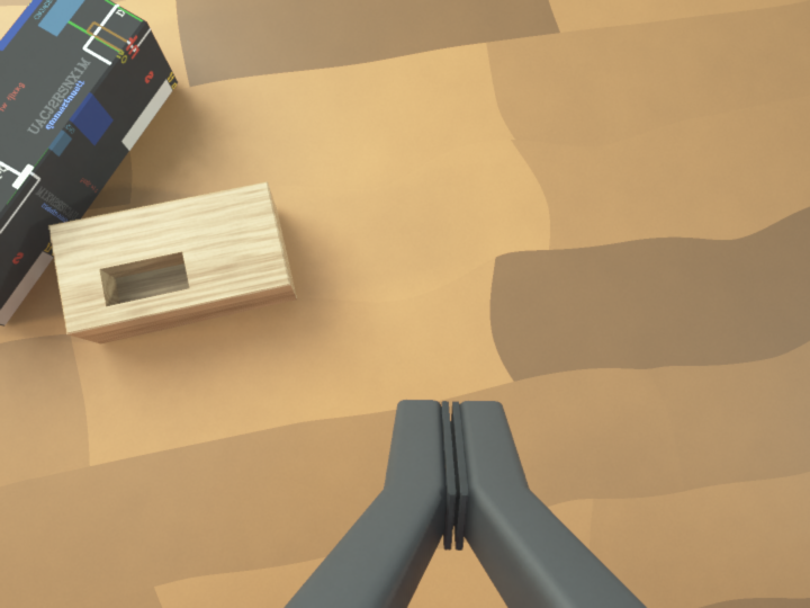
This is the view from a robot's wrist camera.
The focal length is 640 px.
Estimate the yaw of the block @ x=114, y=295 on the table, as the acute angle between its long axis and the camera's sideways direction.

14°.

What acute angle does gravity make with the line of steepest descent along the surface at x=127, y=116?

0°.

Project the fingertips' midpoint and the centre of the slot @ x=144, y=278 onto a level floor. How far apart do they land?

9.6 centimeters.

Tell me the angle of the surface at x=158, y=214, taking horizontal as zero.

0°.

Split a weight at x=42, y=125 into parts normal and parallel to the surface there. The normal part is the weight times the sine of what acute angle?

90°.

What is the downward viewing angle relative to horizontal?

79°.

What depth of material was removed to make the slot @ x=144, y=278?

1.4 centimeters.

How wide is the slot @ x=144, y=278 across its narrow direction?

1.2 centimeters.

